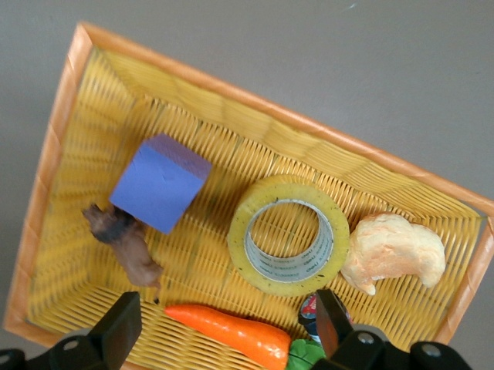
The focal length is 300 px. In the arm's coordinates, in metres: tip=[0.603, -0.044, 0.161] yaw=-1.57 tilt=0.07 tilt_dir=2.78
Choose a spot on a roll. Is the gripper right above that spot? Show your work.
Roll: pixel (288, 235)
Going straight down, the gripper lands at: (238, 230)
Offset right in the picture ≈ 0.051 m
Offset up in the picture ≈ -0.024 m
Picture right, in the arm's axes = (cos(yaw), sin(yaw)) = (cos(-1.57), sin(-1.57)) = (0.001, -1.000)
Picture up, in the arm's axes = (-sin(yaw), cos(yaw)) = (1.000, 0.001)
Move = offset right × picture right + offset up × picture up = 0.051 × (0.001, -1.000) + (-0.024) × (1.000, 0.001) = (-0.024, -0.051) m
Target = tip + move = (0.603, -0.044) + (-0.024, -0.051) = (0.579, -0.095) m
Distance to move = √((-0.024)² + (-0.051)²) = 0.056 m
Lined up (within 0.02 m)? 0.056 ≥ 0.02, so no
